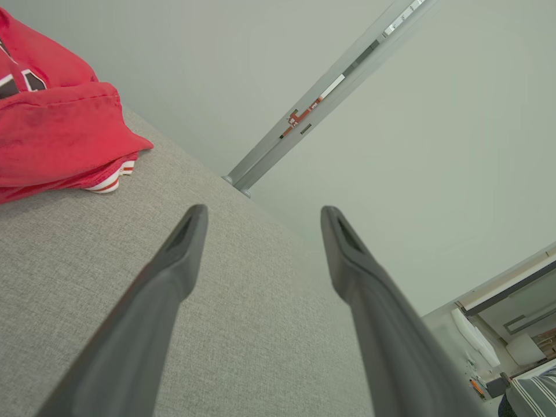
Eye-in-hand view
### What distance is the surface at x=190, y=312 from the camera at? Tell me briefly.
Depth: 24.8 cm.

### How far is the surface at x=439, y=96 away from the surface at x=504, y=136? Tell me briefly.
~24.0 cm

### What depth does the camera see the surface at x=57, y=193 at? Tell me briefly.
22.0 cm.

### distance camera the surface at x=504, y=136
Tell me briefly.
79.6 cm from the camera.

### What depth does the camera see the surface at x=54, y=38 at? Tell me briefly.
Roughly 56.9 cm.

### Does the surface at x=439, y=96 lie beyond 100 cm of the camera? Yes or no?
no

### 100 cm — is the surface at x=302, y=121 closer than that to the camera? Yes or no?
yes

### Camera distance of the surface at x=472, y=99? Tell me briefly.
Estimated at 73.4 cm.

